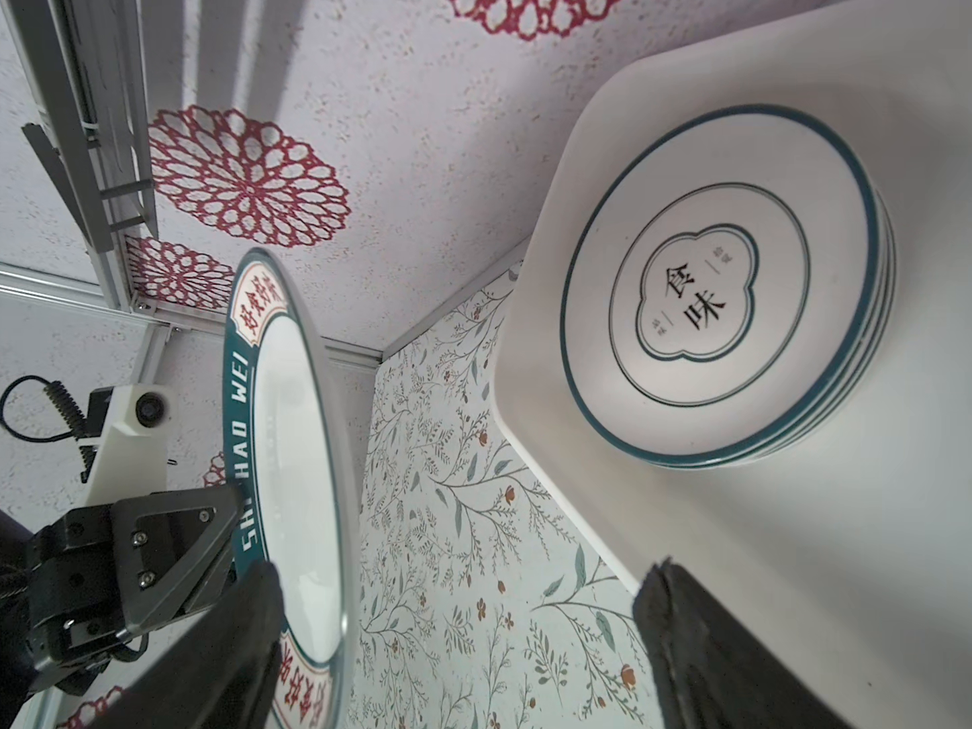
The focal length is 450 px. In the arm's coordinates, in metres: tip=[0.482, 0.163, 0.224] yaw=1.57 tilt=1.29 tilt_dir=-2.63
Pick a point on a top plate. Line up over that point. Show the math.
Top plate: at (722, 273)
Where the gripper would land: (904, 609)
Gap right in the picture ≈ -0.004 m
Gap up in the picture ≈ 0.144 m
Picture right, in the arm's axes = (cos(yaw), sin(yaw)) = (cos(1.57), sin(1.57)) = (0.001, 1.000)
Picture up, in the arm's axes = (-sin(yaw), cos(yaw)) = (-1.000, 0.001)
Move = gap right * picture right + gap up * picture up = -0.004 * (0.001, 1.000) + 0.144 * (-1.000, 0.001) = (-0.144, -0.004) m
New position = tip + move = (0.482, 0.163) + (-0.144, -0.004) = (0.338, 0.159) m
Distance to move = sqrt((-0.144)^2 + (-0.004)^2) = 0.144 m
Lined up to begin with (within 0.02 m)? 0.144 >= 0.02, so no
